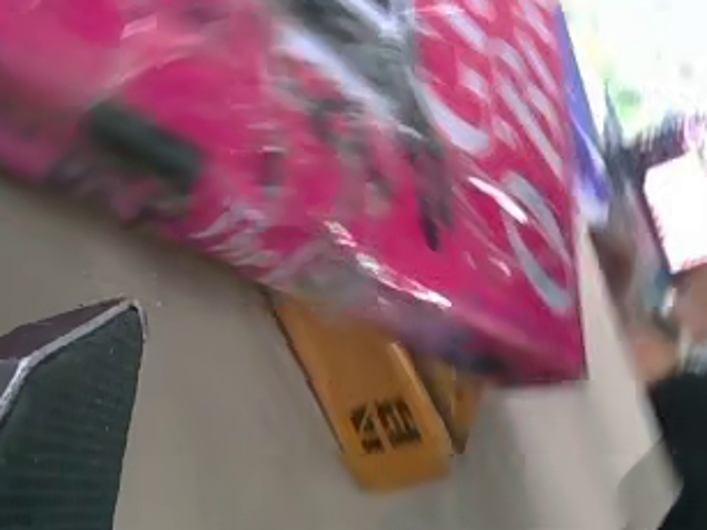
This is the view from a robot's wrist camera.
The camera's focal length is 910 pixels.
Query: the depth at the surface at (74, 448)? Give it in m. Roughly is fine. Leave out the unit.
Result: 0.08
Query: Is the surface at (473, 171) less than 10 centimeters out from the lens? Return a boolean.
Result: false
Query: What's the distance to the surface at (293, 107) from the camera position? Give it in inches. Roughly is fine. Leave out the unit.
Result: 6
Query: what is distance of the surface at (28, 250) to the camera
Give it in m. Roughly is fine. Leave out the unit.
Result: 0.13
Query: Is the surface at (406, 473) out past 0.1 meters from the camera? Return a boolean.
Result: true
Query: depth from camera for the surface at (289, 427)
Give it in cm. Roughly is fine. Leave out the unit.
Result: 19
